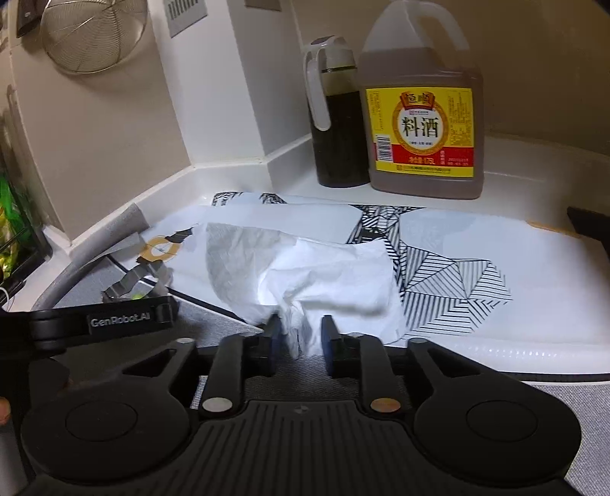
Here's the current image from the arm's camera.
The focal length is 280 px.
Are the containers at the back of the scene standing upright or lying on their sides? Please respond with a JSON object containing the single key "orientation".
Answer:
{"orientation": "upright"}
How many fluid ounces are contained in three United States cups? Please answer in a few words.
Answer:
24 fluid ounces
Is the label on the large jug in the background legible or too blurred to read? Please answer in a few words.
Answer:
Its large characters are legible
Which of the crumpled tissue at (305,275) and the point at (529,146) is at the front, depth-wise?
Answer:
crumpled tissue at (305,275)
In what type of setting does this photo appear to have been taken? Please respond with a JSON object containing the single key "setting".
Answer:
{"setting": "kitchen counter"}
